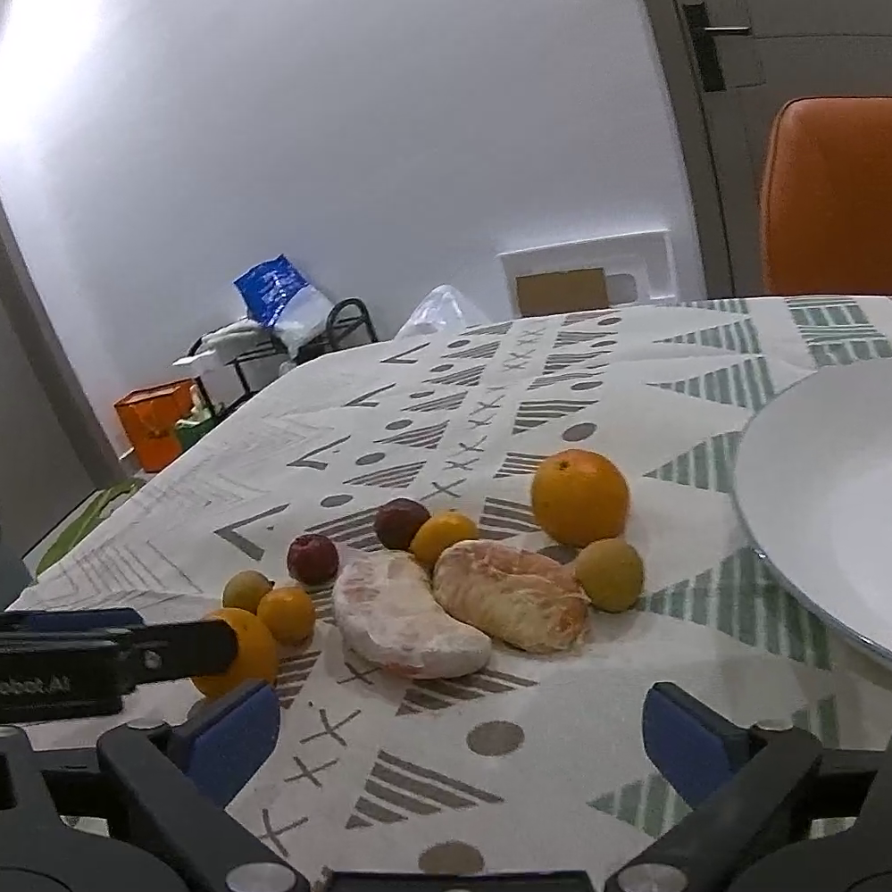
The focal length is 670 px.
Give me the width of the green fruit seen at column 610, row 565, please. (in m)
approx. 0.024 m
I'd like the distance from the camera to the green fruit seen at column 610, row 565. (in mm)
approx. 235 mm
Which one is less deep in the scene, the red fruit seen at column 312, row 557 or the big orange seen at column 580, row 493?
the big orange
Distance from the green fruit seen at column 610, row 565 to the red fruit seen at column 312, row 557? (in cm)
approx. 14.1 cm
